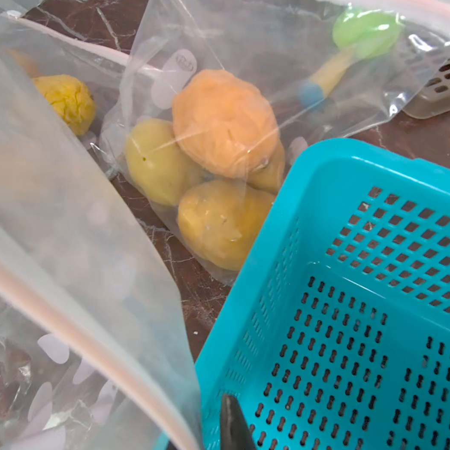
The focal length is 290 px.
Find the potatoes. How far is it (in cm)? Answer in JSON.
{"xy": [161, 165], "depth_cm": 21.4}
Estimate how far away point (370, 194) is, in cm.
18.9
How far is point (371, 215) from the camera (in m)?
0.198
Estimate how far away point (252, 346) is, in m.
0.192
